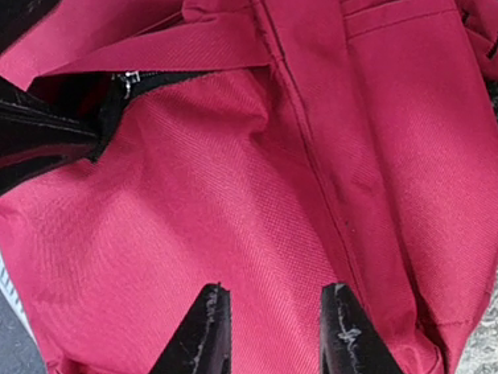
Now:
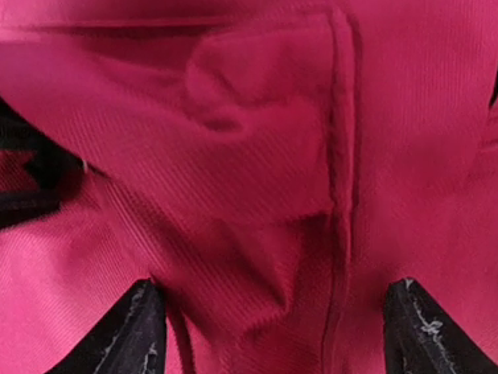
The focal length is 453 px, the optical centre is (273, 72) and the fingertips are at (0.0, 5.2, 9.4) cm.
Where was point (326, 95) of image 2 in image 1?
[249, 8]
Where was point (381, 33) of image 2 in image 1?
out of view
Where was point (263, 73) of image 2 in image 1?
[216, 2]
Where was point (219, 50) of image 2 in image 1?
out of view
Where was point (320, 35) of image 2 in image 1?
out of view
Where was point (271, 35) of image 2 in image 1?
out of view
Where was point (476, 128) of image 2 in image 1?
[332, 4]
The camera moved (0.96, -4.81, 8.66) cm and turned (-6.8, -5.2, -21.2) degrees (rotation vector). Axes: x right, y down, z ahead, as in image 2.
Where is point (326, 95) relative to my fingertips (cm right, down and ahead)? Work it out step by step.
Same point in image 1: (249, 8)
Lens distortion: small
Without the rotation = (249, 8) rotated by (6.8, 5.2, 21.2) degrees = (325, -44)
Parallax in y = -44 - 95 = -139 px
Pixels from centre = -44 - 72 = -116 px
Depth = (focal length · move down - pixels from centre · move ahead) / parallax = (453 · (-4.81) - (-116) · 8.66) / (-139) = (-2178.93 - (-1004.56)) / (-139) = -1174.37 / (-139) = 8.4 cm
Right of the camera = (x - centre x) · depth / focal length = (326 - 273) · 8.4 / 453 = 1.0 cm
Down from the camera = (y - centre y) · depth / focal length = (95 - 72) · 8.4 / 453 = 0.4 cm
Offset = (right, down, depth) - fingertips = (1.0, 0.4, 8.4) - (0.0, 5.2, 9.4) = (1.0, -4.8, -1.0) cm
Would closing now pinch that exact spot? no
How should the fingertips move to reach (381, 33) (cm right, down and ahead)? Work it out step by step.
Same point in image 1: out of view, so can't triangulate
Depth by eye ≈ 8.8 cm
Right of the camera = (x - centre x) · depth / focal length = (381 - 273) · 8.8 / 453 = 2.1 cm
Down from the camera = (y - centre y) · depth / focal length = (33 - 72) · 8.8 / 453 = -0.8 cm
Offset = (right, down, depth) - fingertips = (2.1, -0.8, 8.8) - (0.0, 5.2, 9.4) = (2.1, -6.0, -0.6) cm
Would closing now pinch that exact spot? no
